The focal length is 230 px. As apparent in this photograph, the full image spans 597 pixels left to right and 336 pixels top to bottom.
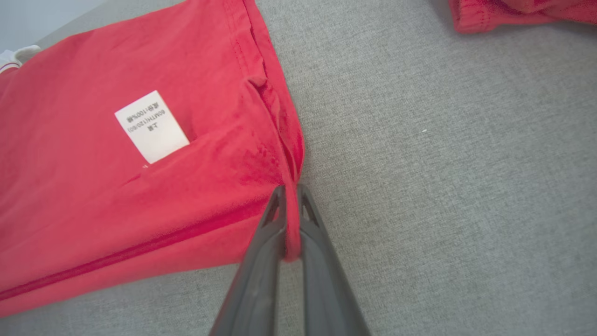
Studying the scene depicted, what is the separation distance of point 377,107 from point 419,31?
6.6cm

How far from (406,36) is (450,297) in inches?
6.29

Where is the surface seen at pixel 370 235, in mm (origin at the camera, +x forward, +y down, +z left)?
(122, 28, -39)

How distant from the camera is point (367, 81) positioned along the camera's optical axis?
5.63 inches

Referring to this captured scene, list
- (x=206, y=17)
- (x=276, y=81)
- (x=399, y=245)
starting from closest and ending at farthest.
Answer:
(x=399, y=245)
(x=276, y=81)
(x=206, y=17)

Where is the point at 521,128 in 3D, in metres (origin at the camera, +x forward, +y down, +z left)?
(0.121, -0.031, -0.123)

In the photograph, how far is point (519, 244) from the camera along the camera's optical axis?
4.32 inches

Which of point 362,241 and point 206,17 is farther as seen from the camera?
point 206,17

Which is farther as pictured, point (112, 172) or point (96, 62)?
point (96, 62)

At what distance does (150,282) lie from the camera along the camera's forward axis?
136 mm

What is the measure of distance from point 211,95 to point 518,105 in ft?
0.629

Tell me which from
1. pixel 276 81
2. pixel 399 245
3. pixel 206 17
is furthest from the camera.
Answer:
pixel 206 17

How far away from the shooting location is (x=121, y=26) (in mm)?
198

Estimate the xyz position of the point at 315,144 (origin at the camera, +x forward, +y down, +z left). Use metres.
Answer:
(0.137, -0.024, -0.010)

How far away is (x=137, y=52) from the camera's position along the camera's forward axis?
18.6 centimetres

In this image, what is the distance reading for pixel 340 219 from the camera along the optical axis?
0.126m

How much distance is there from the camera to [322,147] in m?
0.136

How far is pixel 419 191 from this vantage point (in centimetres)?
12.3

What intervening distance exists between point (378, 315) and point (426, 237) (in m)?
0.047

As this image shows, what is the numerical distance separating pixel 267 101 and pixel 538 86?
0.529 feet

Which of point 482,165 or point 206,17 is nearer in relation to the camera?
point 482,165

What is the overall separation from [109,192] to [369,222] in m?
0.173

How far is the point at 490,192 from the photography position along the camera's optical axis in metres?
0.117
